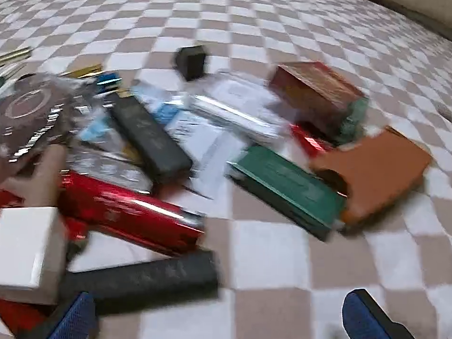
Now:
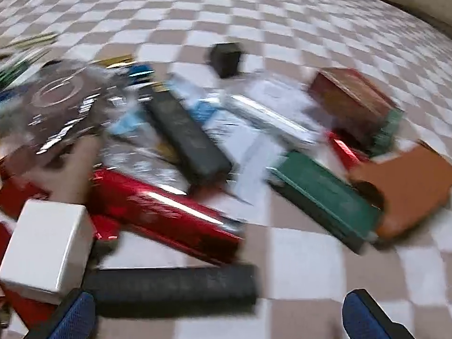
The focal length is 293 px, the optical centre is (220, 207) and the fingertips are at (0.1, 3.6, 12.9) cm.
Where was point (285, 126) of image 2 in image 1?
[247, 121]
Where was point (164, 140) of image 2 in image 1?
[128, 143]
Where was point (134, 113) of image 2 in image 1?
[101, 119]
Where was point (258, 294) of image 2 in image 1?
[219, 285]
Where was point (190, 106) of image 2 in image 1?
[154, 109]
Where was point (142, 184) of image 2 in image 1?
[108, 185]
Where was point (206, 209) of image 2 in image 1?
[168, 205]
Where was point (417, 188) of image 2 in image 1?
[384, 173]
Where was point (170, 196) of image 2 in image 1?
[133, 195]
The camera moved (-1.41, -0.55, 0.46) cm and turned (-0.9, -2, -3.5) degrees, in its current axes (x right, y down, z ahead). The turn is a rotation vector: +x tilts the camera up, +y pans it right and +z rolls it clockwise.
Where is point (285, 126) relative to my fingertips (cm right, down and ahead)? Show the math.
Match in image 1: (247, 121)
Lens distortion: too large to triangulate
Estimated depth ~ 17.9 cm
Right of the camera ~ 4.1 cm
Down from the camera ~ -5.2 cm
Offset = (right, down, depth) - fingertips = (4.1, -5.2, 17.9) - (0.1, 3.6, 12.9) = (4.0, -8.8, 5.0) cm
If I closed now, would that point be between the fingertips? no
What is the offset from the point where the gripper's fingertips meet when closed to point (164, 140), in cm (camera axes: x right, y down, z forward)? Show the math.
Match in image 1: (128, 143)
Lens distortion: too large to triangulate
Estimated depth ~ 15.9 cm
Right of the camera ~ -3.1 cm
Down from the camera ~ -3.8 cm
Offset = (right, down, depth) - fingertips = (-3.1, -3.8, 15.9) - (0.1, 3.6, 12.9) = (-3.2, -7.4, 3.0) cm
If I closed now, would that point be between the fingertips? no
